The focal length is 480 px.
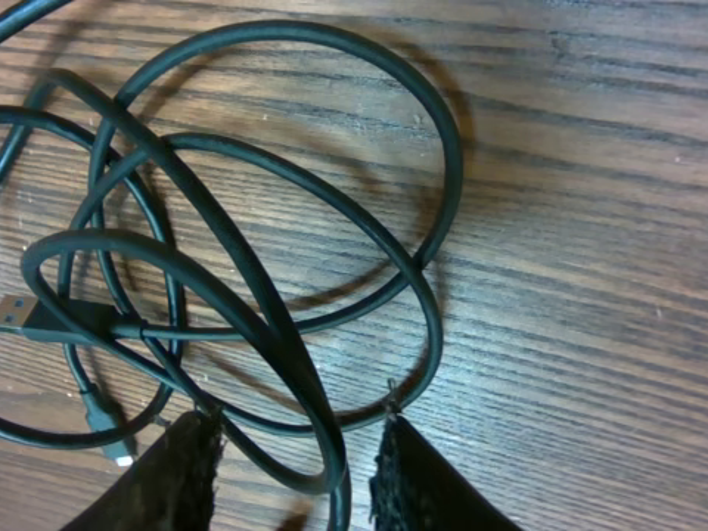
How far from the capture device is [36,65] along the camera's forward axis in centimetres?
12.9

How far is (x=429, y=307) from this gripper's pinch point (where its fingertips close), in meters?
0.048

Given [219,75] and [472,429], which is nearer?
[219,75]

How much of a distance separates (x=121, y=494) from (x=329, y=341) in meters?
0.091

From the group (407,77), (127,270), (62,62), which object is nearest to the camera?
(407,77)

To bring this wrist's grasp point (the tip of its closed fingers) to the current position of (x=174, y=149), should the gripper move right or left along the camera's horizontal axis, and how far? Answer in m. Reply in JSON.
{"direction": "left", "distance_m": 0.038}

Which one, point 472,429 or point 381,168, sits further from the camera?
point 472,429

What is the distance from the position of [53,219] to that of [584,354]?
16.6 cm

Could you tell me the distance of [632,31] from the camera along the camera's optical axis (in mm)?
101

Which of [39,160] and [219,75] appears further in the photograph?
[39,160]

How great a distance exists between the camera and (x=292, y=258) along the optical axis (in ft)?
0.451

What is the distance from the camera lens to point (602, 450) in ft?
0.466

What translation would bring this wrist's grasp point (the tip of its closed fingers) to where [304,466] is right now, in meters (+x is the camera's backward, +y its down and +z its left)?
(-0.077, 0.038, 0.007)

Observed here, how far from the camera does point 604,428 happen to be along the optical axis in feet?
0.456

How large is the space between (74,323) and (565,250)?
0.434 ft

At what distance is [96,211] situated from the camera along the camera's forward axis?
13.0 cm

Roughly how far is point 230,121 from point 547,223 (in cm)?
8.4

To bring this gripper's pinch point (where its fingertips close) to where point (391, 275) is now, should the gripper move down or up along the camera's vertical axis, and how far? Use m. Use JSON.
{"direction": "up", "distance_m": 0.032}

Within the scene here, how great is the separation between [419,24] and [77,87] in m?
0.082

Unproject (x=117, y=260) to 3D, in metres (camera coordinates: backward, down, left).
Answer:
(-0.151, -0.002, 0.079)

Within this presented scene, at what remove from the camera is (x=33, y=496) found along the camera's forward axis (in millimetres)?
221

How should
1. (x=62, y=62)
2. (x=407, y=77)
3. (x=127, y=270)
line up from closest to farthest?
(x=407, y=77) < (x=62, y=62) < (x=127, y=270)

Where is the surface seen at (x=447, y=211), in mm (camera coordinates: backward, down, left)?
(-115, -13, -22)

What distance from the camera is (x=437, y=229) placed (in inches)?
4.68

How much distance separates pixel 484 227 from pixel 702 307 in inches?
2.07

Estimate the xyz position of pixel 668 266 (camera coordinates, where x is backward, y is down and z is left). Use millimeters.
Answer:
(-118, 0, -72)

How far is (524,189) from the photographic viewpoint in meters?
0.117
